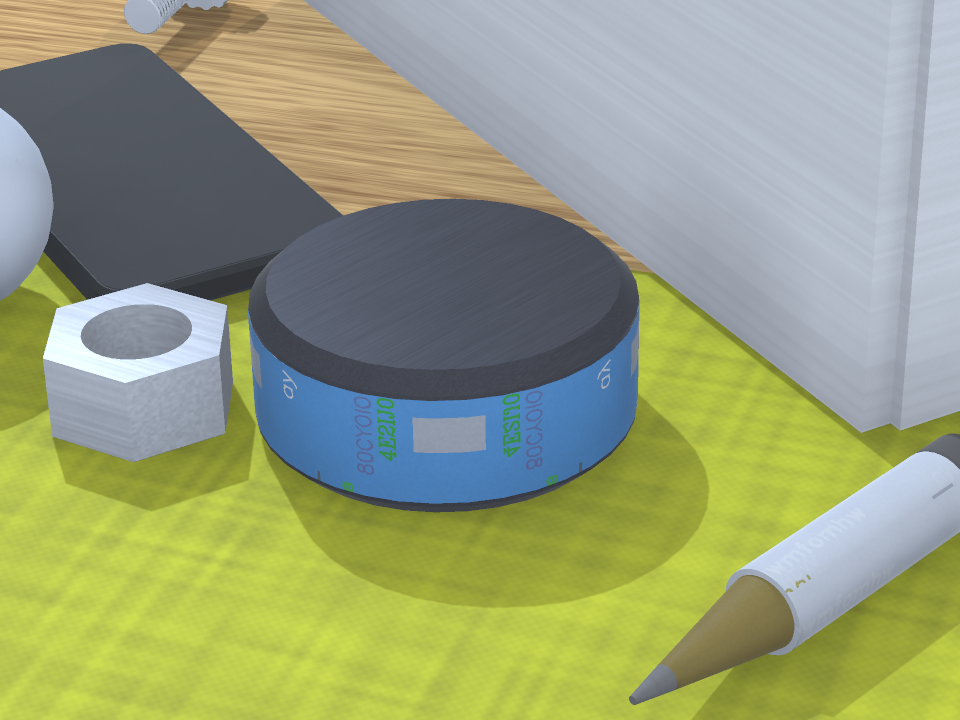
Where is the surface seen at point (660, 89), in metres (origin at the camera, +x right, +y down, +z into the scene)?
(0.042, -0.063, 0.591)

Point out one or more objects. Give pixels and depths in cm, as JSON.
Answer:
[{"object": "phone", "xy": [153, 177], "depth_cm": 64.8}, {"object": "can", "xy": [445, 354], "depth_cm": 52.0}]

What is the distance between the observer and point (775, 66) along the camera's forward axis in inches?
21.45

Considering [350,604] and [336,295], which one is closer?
[350,604]

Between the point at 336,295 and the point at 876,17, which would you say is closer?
the point at 876,17

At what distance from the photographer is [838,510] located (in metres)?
0.499

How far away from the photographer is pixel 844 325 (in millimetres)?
547

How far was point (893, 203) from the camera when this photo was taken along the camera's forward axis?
20.71 inches

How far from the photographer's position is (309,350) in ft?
1.719

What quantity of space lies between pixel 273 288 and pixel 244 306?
0.066 metres

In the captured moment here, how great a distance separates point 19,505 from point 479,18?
20.2 centimetres

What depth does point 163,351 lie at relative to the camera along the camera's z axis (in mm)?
576

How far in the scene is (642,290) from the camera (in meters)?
0.614

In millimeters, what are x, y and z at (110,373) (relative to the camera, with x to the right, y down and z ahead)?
(-80, 3, 544)

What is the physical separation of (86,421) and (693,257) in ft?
0.489

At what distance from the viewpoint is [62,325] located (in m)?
0.562

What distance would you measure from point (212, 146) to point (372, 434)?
16.7cm
